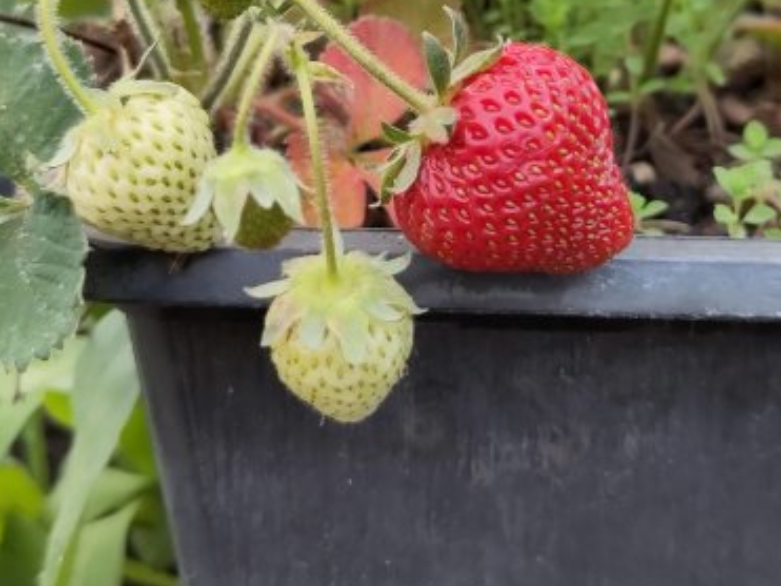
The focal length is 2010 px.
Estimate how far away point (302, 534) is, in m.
0.336
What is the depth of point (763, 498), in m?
0.327
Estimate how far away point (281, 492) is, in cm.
33.2
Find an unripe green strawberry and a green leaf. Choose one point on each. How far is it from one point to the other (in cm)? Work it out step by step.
Unripe green strawberry: at (142, 165), depth ≈ 28.9 cm
Green leaf: at (76, 544), depth ≈ 38.0 cm
Offset in the image plane ≈ 8.1 cm
Depth offset = 38.0 − 28.9 = 9.1 cm
Total distance = √(offset in the image plane² + depth offset²) = √(8.1² + 9.1²) = 12.2 cm
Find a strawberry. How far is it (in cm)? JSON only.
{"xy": [518, 171], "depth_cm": 29.2}
